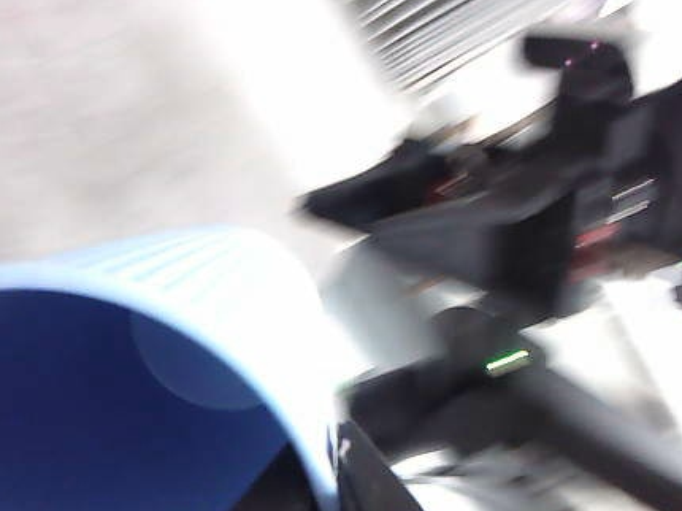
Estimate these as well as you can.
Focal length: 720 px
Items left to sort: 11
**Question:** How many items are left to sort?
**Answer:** 11 items

**Question:** What's the camera depth reading for the cup @ [48, 478]? Roughly is fine.
**Answer:** 144 mm.

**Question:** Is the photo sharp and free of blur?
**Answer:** No, it's blurry.

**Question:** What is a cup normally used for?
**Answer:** Holding drinks

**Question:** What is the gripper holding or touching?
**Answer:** It appears to be holding a blue cup-like object with a ridged outside.

